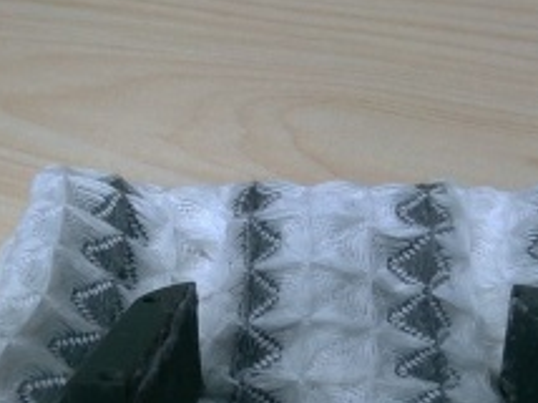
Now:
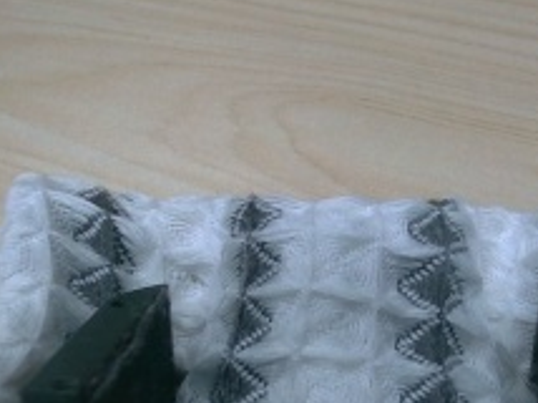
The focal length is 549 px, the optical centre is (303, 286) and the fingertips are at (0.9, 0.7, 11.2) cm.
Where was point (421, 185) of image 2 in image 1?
[414, 174]
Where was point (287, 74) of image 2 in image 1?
[291, 80]
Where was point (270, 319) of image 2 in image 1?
[278, 289]
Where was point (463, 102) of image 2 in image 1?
[456, 99]
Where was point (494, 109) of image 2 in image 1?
[484, 105]
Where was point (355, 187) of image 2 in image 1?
[352, 177]
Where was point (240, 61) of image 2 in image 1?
[248, 71]
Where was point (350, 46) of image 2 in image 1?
[350, 54]
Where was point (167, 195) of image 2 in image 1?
[178, 185]
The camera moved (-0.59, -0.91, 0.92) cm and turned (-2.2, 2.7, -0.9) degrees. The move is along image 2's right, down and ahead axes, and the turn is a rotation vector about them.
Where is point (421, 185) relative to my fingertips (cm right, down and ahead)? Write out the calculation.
In image 1: (414, 174)
Lens distortion: small
Without the rotation = (414, 174) rotated by (2.2, -2.7, 0.9) degrees = (390, 154)
Parallax in x = 390 - 421 = -31 px
Pixels from centre = 390 - 303 = 87 px
Depth = (focal length * move right - pixels from centre * move ahead) / parallax = (549 * (-0.59) - 87 * 0.92) / (-31) = (-323.91 - 80.04) / (-31) = -403.95 / (-31) = 13.0 cm
Right of the camera = (x - centre x) * depth / focal length = (421 - 303) * 13.0 / 549 = 2.8 cm
Down from the camera = (y - centre y) * depth / focal length = (185 - 286) * 13.0 / 549 = -2.4 cm
Offset = (right, down, depth) - fingertips = (2.8, -2.4, 13.0) - (0.9, 0.7, 11.2) = (1.9, -3.1, 1.8) cm
Between the fingers? no
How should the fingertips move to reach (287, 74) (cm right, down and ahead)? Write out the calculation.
In image 1: (291, 80)
Lens distortion: small
Without the rotation = (291, 80) rotated by (2.2, -2.7, 0.9) degrees = (268, 55)
Parallax in x = 268 - 287 = -19 px
Pixels from centre = 268 - 303 = -35 px
Depth = (focal length * move right - pixels from centre * move ahead) / parallax = (549 * (-0.59) - (-35) * 0.92) / (-19) = (-323.91 - (-32.2)) / (-19) = -291.71 / (-19) = 15.4 cm
Right of the camera = (x - centre x) * depth / focal length = (287 - 303) * 15.4 / 549 = -0.4 cm
Down from the camera = (y - centre y) * depth / focal length = (74 - 286) * 15.4 / 549 = -5.9 cm
Offset = (right, down, depth) - fingertips = (-0.4, -5.9, 15.4) - (0.9, 0.7, 11.2) = (-1.3, -6.6, 4.2) cm
Between the fingers? no
